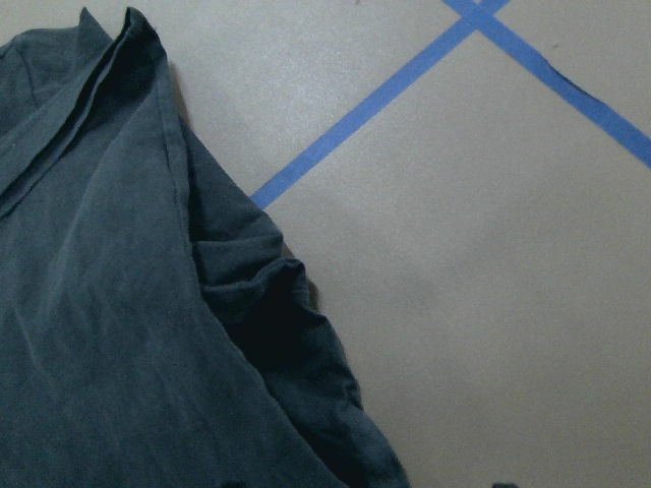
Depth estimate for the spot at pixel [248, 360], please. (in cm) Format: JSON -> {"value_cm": 19.8}
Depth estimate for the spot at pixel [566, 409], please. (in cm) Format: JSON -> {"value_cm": 17.7}
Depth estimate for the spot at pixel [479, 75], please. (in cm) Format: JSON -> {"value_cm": 22.1}
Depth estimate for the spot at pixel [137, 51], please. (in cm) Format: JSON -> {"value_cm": 25.0}
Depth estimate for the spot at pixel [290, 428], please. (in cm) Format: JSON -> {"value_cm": 18.2}
